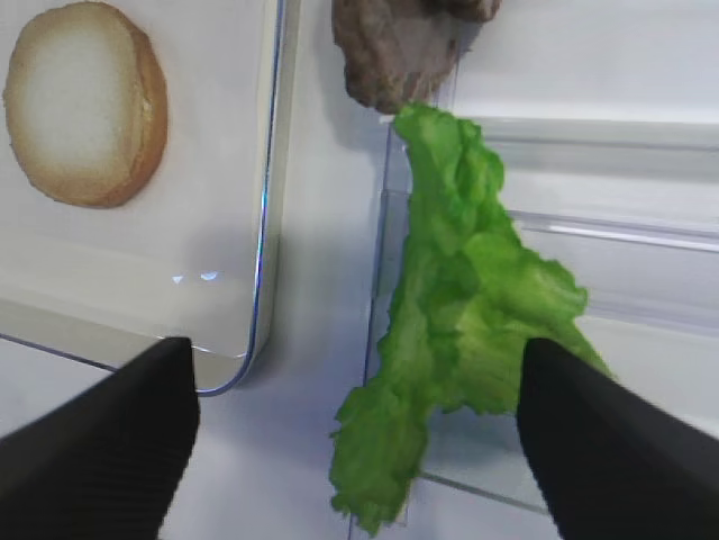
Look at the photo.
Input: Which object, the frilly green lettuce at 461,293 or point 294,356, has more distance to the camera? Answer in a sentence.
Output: Measured from the camera, the farther of the frilly green lettuce at 461,293 and point 294,356 is point 294,356.
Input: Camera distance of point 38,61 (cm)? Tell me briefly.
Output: Measured from the camera, point 38,61 is 27cm away.
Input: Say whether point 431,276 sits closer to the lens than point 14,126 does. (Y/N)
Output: Y
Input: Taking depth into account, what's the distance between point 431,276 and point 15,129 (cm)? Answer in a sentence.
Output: The direct distance between point 431,276 and point 15,129 works out to 25cm.
